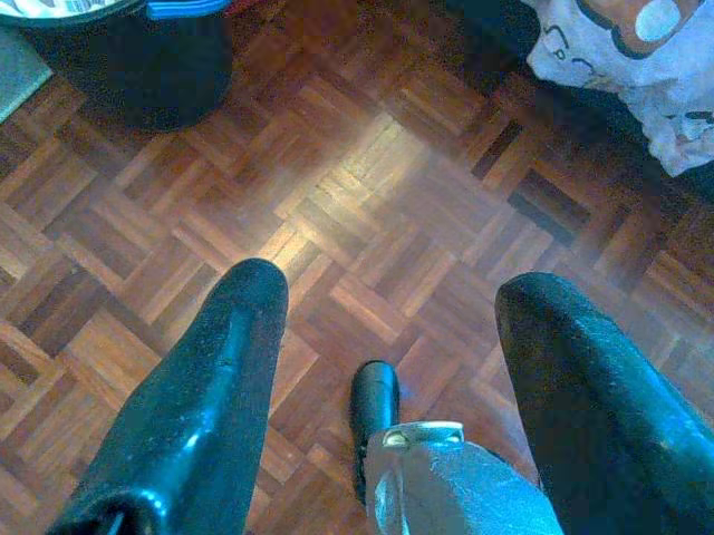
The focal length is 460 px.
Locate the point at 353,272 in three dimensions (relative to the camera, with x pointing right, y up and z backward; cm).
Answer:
(-0.8, -1.2, -70.7)

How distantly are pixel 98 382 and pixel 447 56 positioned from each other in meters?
0.773

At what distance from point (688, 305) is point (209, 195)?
2.610 ft

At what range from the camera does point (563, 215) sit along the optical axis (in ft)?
2.421

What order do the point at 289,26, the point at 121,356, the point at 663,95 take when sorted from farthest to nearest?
the point at 289,26
the point at 121,356
the point at 663,95

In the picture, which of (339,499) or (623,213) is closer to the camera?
(339,499)

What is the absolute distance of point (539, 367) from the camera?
0.082m

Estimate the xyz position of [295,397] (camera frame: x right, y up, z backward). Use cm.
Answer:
(-9.4, -19.8, -67.1)

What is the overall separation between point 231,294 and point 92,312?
716 millimetres

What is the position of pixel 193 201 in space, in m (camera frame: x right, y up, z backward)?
(-0.262, 0.102, -0.718)

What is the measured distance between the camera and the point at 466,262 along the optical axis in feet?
2.350

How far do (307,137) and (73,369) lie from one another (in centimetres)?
50.5

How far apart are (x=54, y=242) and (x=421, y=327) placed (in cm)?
58.6

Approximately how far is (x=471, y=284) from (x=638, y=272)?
28.0 centimetres

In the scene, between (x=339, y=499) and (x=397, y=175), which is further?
(x=397, y=175)

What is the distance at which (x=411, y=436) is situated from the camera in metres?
0.358

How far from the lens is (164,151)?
730 millimetres

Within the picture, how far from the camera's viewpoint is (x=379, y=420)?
61.3 cm

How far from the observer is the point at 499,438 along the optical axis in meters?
0.670

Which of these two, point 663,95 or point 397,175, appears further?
point 397,175

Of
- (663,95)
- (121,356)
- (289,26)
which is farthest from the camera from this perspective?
(289,26)

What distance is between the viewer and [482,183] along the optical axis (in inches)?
29.22

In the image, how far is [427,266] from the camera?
0.713m
